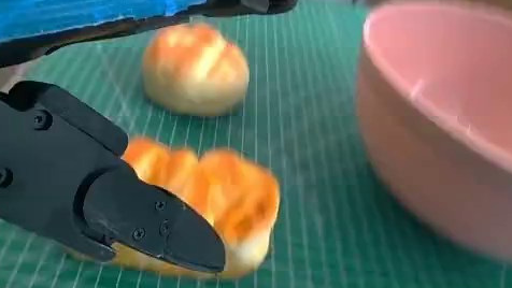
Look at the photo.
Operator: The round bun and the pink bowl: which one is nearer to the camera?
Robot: the round bun
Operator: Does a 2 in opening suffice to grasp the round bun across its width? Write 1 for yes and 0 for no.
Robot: 0
